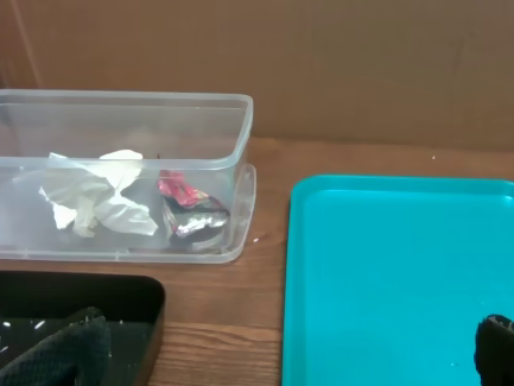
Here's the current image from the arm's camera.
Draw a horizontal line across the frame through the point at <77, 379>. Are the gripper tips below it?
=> No.
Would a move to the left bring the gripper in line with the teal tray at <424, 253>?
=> No.
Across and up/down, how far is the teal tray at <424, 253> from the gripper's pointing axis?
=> It's 5.0 in right and 5.8 in down.
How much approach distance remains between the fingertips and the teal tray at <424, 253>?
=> Still 9.6 in.
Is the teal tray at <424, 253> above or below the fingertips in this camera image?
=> The teal tray at <424, 253> appears above the fingertips in the camera image.
